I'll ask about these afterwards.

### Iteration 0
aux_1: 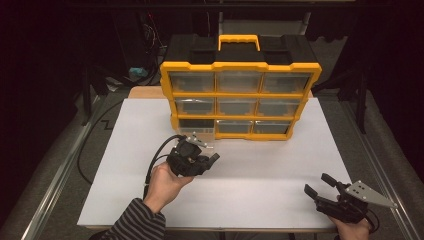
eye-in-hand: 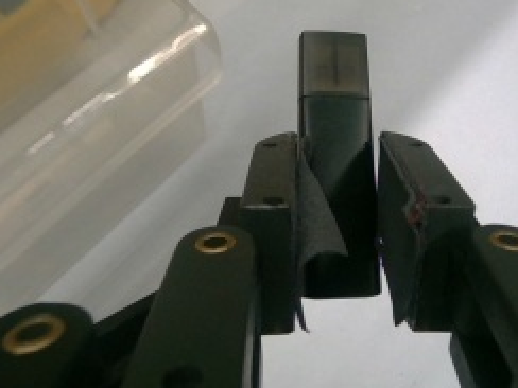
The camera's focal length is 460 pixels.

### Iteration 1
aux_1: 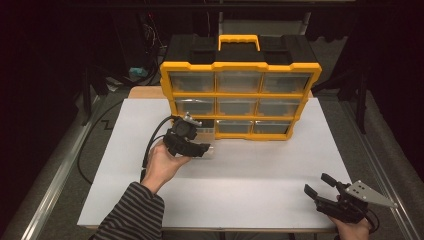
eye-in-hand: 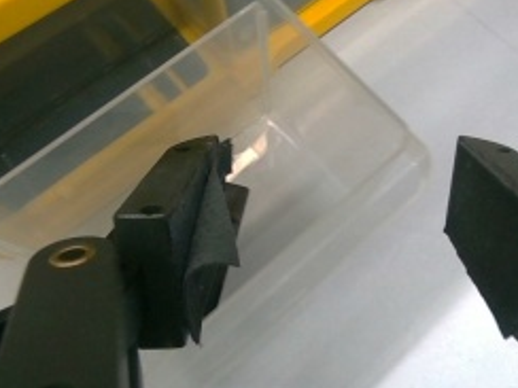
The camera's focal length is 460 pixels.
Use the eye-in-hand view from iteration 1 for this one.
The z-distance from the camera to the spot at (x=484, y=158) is 94 millimetres.
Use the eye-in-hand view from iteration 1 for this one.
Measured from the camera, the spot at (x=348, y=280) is 218 millimetres away.
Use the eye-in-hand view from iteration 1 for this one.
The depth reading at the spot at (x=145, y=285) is 83 millimetres.
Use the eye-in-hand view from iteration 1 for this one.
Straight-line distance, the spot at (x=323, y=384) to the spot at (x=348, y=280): 49 millimetres.
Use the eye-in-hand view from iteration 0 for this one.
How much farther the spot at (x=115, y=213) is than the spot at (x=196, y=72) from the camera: 73 millimetres.
